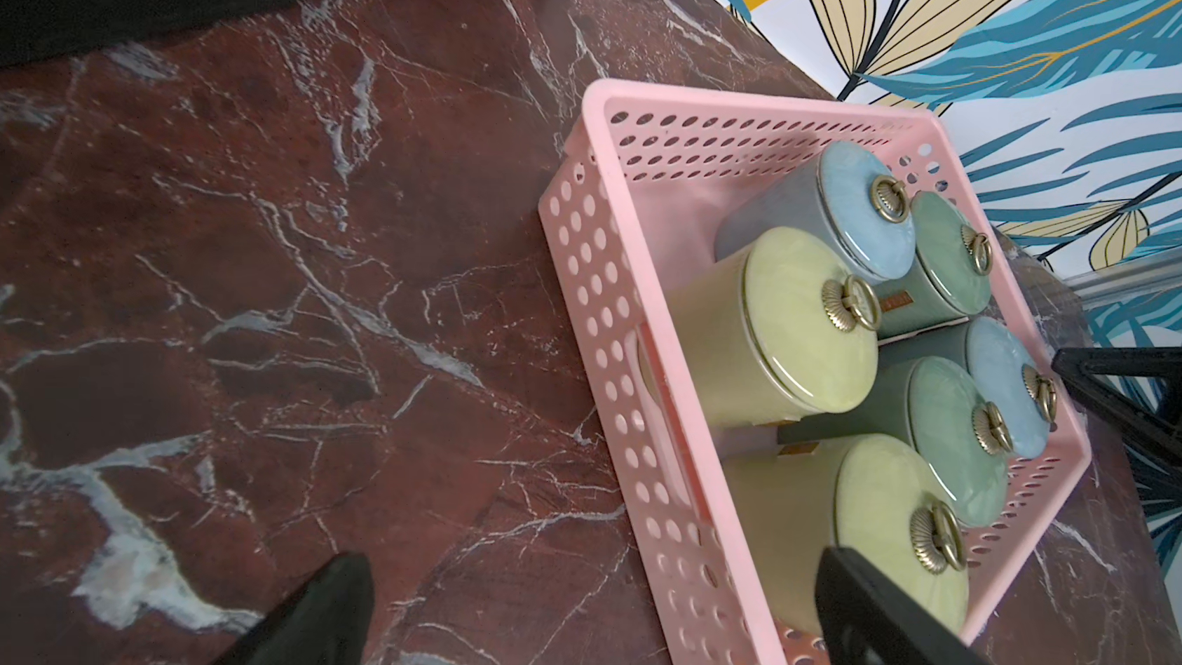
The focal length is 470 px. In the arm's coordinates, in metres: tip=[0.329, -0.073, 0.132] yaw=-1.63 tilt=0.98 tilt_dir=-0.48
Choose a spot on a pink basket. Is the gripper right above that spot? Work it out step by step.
Pink basket: pixel (671, 153)
Spot straight below the gripper: (439, 539)
Offset right in the picture ~ 0.094 m
Offset up in the picture ~ 0.183 m
Picture right, in the arm's axes = (cos(yaw), sin(yaw)) = (cos(-1.63), sin(-1.63)) = (-0.059, -0.998)
Picture up, in the arm's axes = (-sin(yaw), cos(yaw)) = (0.998, -0.059)
Move = offset right * picture right + offset up * picture up = 0.094 * (-0.059, -0.998) + 0.183 * (0.998, -0.059) = (0.177, -0.105) m
New position = tip + move = (0.329, -0.073) + (0.177, -0.105) = (0.506, -0.178) m
Length of the move = sqrt(0.177**2 + (-0.105)**2) = 0.206 m
Lined up (within 0.02 m)? 0.206 >= 0.02, so no
